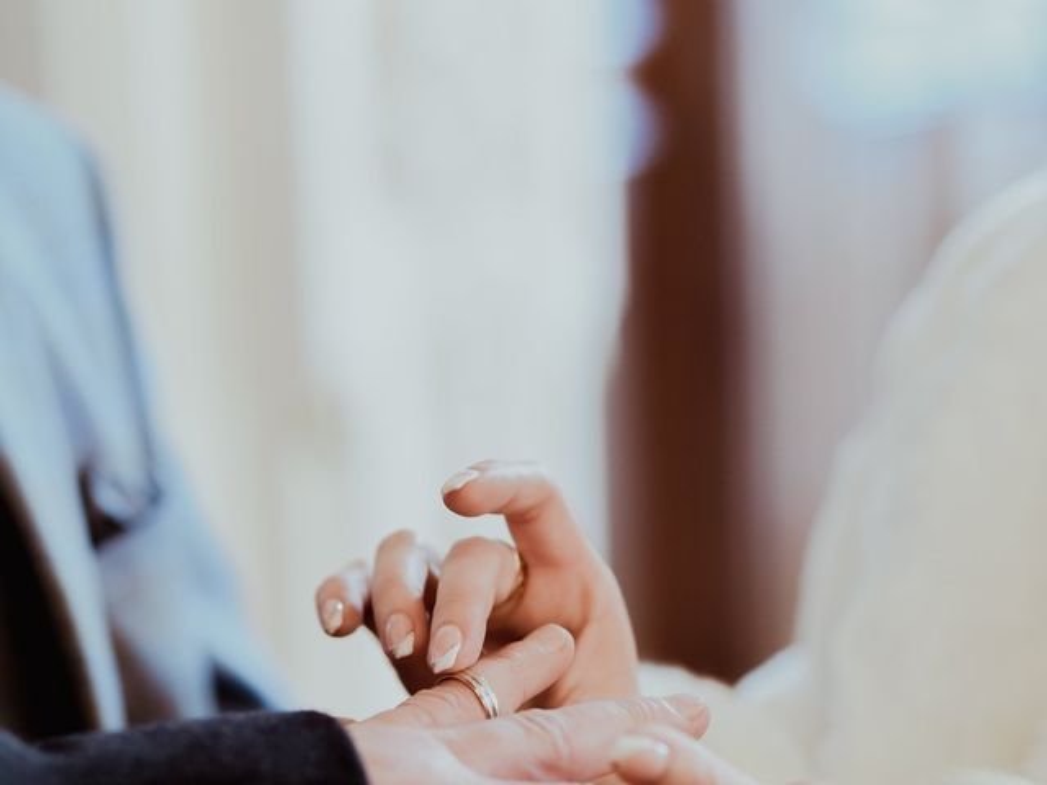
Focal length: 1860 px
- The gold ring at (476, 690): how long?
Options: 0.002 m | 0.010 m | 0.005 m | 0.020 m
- 0.020 m
